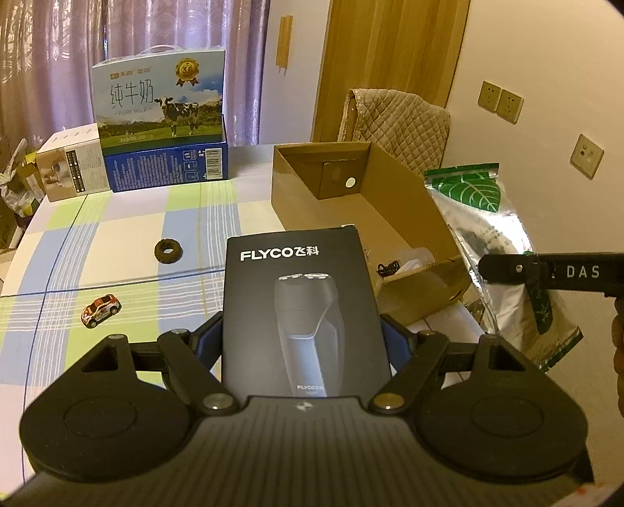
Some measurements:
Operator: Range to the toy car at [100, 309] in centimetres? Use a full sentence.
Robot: The toy car at [100, 309] appears at a camera distance of 32.6 centimetres.
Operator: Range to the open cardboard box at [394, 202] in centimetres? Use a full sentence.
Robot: The open cardboard box at [394, 202] appears at a camera distance of 54.2 centimetres.
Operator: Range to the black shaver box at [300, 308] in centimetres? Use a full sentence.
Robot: The black shaver box at [300, 308] appears at a camera distance of 13.5 centimetres.
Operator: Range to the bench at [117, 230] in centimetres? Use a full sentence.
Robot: The bench at [117, 230] appears at a camera distance of 46.5 centimetres.
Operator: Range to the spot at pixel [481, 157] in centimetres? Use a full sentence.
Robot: The spot at pixel [481, 157] appears at a camera distance of 79.7 centimetres.
